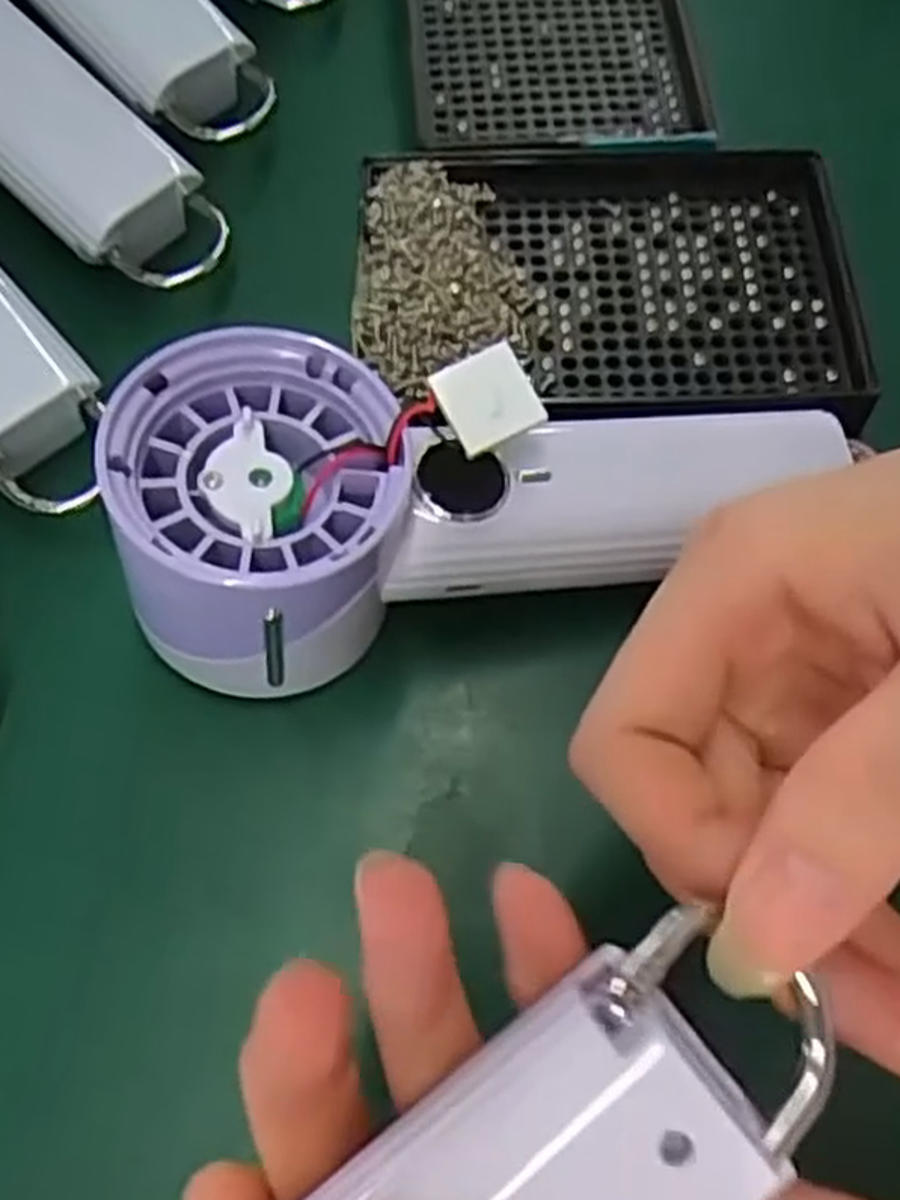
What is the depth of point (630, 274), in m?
0.29
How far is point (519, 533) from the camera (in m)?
0.22
